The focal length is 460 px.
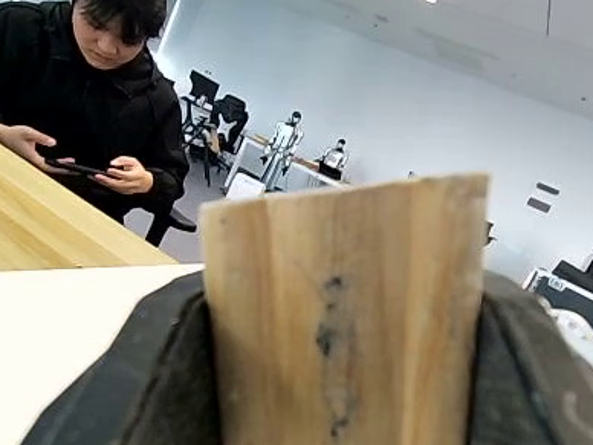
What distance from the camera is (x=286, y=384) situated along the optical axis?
73mm

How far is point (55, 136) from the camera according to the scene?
43.16 inches

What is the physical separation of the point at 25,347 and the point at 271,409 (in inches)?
15.46

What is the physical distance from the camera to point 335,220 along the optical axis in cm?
6.7

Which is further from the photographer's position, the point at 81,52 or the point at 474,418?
the point at 81,52

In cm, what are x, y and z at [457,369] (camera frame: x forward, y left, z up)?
(7.0, -2.5, -2.3)

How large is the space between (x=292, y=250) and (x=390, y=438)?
0.034 metres

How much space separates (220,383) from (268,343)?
0.042 feet

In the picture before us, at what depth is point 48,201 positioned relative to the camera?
30.07 inches

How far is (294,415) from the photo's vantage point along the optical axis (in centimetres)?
7.3

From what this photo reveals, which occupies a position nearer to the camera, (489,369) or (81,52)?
(489,369)

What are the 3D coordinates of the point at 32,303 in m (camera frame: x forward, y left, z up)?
(0.457, 0.247, -0.077)

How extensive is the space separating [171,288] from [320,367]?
29 mm

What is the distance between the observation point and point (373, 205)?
6.7 cm

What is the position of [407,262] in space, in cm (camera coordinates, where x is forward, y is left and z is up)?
(6.7, -1.6, -0.6)

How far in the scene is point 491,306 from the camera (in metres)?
0.069

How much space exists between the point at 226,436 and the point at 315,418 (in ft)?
0.058

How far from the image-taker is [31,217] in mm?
676

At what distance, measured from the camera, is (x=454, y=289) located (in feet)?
0.223
